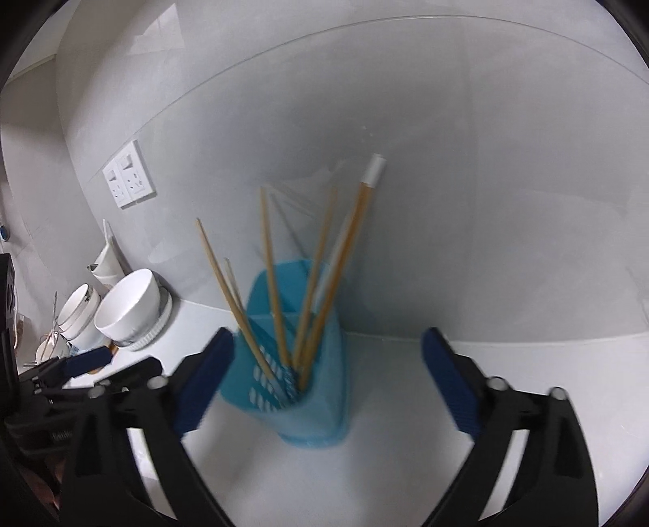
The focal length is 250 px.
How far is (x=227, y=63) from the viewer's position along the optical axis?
5.75 inches

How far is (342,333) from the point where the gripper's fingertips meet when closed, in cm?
19.8

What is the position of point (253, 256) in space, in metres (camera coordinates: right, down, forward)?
(-0.093, -0.010, 0.289)

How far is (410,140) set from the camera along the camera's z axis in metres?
0.155

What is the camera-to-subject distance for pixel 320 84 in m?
0.146

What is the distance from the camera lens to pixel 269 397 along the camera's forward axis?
0.687 ft

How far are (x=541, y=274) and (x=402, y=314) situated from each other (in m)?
0.160

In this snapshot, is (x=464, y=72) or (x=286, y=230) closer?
(x=464, y=72)

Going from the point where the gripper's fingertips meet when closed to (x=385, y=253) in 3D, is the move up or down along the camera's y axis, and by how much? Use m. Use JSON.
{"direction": "up", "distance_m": 0.048}

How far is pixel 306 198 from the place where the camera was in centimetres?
21.4

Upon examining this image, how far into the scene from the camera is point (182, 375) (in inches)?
2.80

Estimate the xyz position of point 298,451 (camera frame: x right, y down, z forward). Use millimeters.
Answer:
(-35, 200, 210)

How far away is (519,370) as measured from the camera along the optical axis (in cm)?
21.5

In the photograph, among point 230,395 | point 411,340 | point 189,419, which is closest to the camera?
point 189,419

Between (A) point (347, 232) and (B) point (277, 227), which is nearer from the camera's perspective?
(A) point (347, 232)

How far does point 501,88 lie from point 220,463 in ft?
1.434

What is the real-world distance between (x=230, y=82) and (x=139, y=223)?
32.2 cm

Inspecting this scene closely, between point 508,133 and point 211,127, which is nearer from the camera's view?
point 508,133

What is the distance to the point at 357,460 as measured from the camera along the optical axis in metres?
0.194

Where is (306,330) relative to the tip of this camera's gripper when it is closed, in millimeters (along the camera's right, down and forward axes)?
(-21, 17, 68)

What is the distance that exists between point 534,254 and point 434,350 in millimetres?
159

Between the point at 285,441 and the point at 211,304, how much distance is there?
11.39 inches

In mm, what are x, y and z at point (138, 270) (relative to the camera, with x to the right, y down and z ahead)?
(-431, 12, 435)

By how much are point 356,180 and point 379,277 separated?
101 millimetres

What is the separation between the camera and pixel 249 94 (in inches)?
6.42

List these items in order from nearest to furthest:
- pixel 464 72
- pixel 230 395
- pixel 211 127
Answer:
1. pixel 464 72
2. pixel 230 395
3. pixel 211 127

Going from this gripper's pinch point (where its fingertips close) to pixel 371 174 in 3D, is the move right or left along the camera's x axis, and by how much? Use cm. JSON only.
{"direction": "right", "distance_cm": 2.8}
